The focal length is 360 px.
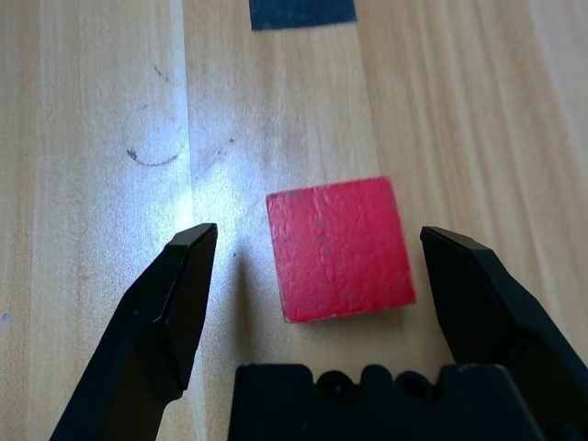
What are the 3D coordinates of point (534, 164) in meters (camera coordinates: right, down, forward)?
(0.101, -0.023, 0.147)

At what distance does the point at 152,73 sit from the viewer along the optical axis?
0.163 m

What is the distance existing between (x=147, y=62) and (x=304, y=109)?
0.076 m

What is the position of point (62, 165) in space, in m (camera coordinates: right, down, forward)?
(-0.099, -0.024, 0.156)

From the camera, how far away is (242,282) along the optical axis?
0.143m

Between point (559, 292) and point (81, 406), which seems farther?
point (559, 292)

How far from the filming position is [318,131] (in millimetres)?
156

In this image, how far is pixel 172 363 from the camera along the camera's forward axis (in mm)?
87

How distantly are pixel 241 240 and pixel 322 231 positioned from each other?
0.159ft

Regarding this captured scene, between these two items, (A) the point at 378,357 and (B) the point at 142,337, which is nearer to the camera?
(B) the point at 142,337

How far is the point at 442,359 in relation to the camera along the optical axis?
13.3cm

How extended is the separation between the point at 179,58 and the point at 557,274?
182mm

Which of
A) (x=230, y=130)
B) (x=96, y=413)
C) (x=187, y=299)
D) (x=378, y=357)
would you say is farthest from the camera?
(x=230, y=130)

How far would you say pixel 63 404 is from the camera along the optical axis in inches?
5.26

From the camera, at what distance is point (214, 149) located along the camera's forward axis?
0.513ft

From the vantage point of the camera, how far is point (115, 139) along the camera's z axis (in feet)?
0.515

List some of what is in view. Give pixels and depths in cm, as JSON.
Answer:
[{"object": "red block", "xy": [339, 246], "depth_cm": 10.7}]

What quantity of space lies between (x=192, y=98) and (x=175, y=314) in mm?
109
